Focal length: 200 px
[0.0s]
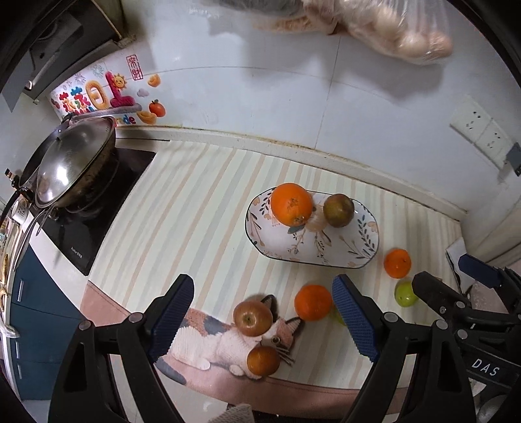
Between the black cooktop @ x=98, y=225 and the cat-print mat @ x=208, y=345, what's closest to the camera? The cat-print mat
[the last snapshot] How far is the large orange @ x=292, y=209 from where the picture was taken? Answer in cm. 33.6 centimeters
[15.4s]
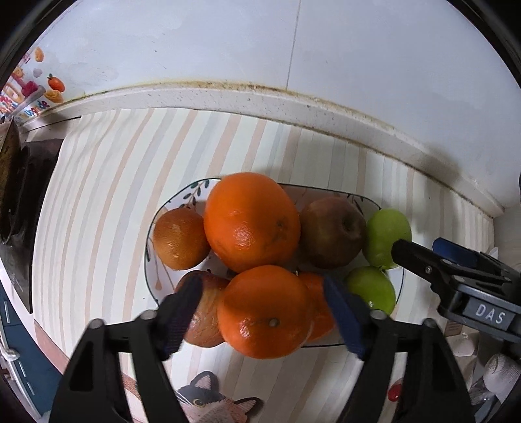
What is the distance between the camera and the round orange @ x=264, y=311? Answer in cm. 9.8 centimeters
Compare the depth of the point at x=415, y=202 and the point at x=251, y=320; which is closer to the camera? The point at x=251, y=320
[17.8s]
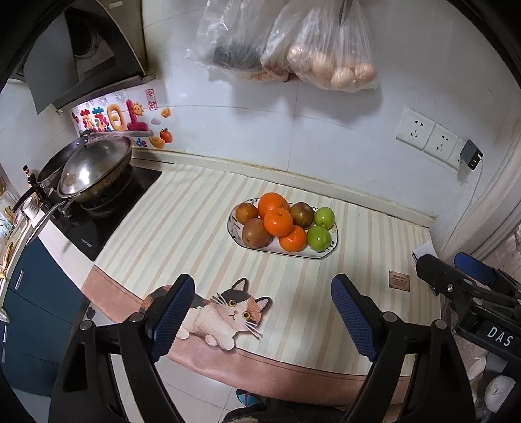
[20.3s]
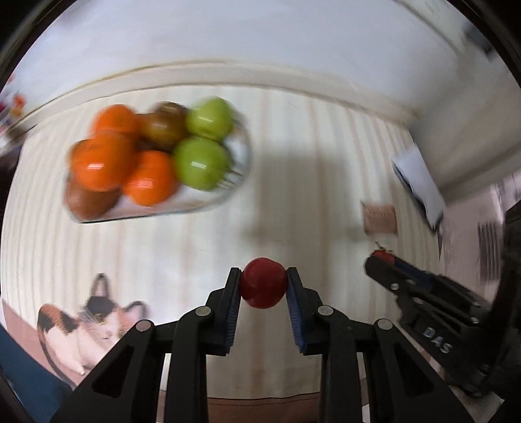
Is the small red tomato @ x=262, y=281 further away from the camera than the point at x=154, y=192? No
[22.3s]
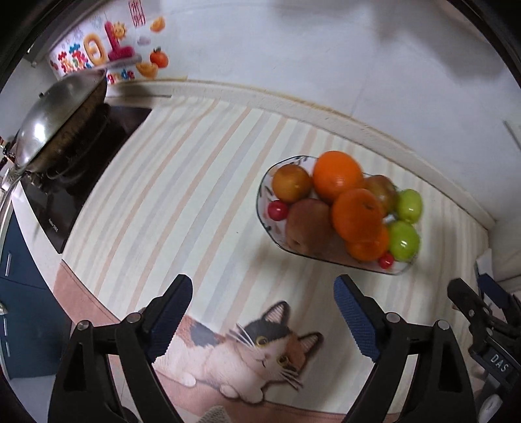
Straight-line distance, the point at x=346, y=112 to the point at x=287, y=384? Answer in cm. 45.3 centimeters
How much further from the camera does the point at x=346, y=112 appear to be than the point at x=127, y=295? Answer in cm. 6.9 centimeters
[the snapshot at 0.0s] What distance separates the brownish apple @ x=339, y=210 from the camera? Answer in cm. 34.9 centimeters
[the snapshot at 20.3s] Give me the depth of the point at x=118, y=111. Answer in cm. 16.6 centimeters
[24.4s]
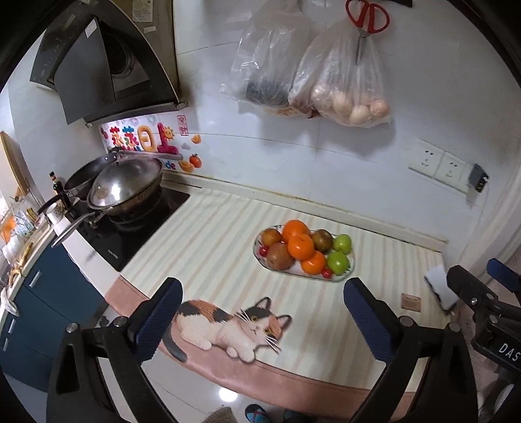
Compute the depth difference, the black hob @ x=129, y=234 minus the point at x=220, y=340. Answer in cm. 21.5 centimeters
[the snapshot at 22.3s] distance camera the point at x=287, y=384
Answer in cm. 20.3 centimeters
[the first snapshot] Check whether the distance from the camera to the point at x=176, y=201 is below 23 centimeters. No
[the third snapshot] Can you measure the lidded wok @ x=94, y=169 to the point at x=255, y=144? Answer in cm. 48.7 centimeters
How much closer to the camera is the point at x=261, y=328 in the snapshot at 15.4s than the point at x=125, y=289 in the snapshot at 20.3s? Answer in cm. 9.9 centimeters
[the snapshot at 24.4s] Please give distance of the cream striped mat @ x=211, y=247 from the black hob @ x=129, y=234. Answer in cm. 31.8 centimeters
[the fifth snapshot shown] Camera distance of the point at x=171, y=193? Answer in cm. 29.9 centimeters
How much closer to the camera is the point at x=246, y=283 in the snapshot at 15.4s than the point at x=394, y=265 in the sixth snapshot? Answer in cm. 38.0 centimeters
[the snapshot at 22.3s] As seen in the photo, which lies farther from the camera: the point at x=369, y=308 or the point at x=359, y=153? The point at x=359, y=153
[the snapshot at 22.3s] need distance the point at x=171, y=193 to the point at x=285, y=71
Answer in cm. 28.9 centimeters
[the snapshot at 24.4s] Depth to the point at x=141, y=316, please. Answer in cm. 7.1 centimeters
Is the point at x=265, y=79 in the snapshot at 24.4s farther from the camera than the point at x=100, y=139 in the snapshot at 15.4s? Yes
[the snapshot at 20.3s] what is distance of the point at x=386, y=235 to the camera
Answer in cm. 27.3 centimeters
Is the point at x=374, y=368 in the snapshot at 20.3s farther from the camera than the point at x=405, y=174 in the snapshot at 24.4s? No
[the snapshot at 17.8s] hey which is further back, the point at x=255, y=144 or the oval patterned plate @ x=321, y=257 The point at x=255, y=144
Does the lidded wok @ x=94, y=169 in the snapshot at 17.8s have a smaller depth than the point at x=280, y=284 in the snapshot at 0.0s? No
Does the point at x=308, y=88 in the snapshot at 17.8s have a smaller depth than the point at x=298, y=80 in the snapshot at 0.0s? No
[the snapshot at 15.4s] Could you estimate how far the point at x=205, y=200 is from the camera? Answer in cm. 19.8 centimeters
